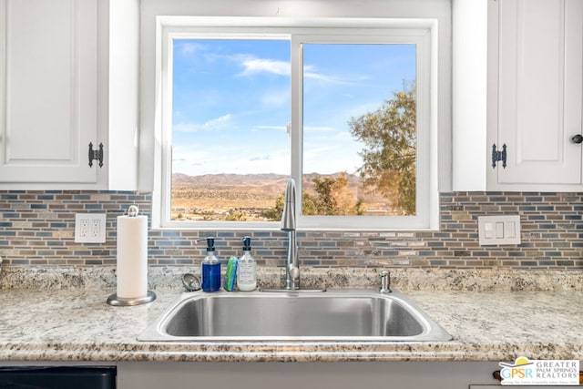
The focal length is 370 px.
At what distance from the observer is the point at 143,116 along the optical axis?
5.29ft

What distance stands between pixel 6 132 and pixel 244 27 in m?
1.04

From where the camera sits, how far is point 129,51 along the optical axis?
151 cm

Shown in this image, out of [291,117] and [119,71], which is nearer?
[119,71]

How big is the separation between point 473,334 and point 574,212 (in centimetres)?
99

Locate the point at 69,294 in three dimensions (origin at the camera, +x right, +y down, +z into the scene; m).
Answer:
(-0.86, 0.39, 1.44)

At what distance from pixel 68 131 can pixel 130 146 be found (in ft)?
0.83

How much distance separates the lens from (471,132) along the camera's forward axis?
1451 millimetres

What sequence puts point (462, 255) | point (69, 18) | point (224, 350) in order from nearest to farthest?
point (224, 350), point (69, 18), point (462, 255)

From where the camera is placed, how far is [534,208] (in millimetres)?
1600

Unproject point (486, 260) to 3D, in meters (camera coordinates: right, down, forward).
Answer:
(0.84, 0.28, 1.60)

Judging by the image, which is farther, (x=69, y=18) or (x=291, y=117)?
(x=291, y=117)

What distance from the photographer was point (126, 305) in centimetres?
127

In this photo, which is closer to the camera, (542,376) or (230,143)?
(542,376)

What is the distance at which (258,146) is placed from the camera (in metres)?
1.74

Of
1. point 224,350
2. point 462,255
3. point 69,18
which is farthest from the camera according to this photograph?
point 462,255

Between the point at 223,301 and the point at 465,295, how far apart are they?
37.2 inches

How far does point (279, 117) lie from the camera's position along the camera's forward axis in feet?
5.69

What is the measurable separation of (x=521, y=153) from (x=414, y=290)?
663mm

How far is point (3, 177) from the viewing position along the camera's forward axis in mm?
1295

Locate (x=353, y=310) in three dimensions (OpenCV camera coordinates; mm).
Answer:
(243, 450, 1438)

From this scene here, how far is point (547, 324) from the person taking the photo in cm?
110

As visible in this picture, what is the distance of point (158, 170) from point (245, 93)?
1.77ft
